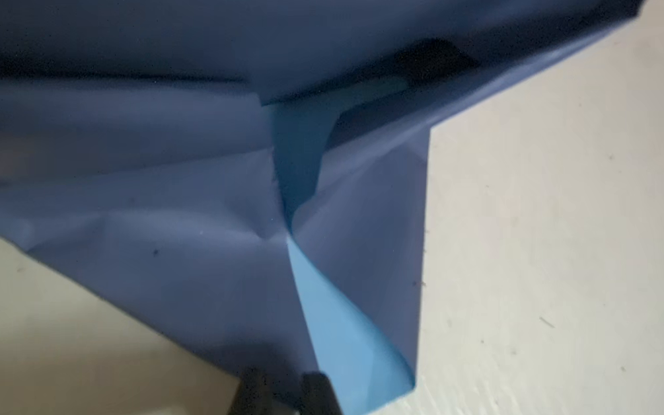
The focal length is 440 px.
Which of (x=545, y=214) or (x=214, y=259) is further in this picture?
(x=545, y=214)

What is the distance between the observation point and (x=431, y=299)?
5.05 inches

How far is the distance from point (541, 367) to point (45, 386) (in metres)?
0.128

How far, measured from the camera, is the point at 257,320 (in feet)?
0.339

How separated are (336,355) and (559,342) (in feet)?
0.250

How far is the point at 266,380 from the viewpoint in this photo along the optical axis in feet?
0.310

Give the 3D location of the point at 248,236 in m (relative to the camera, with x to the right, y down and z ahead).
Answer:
(-0.020, 0.006, 0.105)

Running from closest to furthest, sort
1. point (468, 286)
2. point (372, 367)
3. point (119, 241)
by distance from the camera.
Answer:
point (119, 241)
point (372, 367)
point (468, 286)

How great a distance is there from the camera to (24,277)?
8.5 cm

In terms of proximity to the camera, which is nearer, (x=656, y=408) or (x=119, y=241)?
(x=119, y=241)

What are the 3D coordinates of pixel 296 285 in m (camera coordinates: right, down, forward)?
(-0.009, 0.017, 0.108)

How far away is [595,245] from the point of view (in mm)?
163

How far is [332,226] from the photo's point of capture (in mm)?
114

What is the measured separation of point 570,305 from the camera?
152mm

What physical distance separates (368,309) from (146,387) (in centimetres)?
5.3

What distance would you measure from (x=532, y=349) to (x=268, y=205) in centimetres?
8.9

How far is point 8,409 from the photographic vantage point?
0.081 m
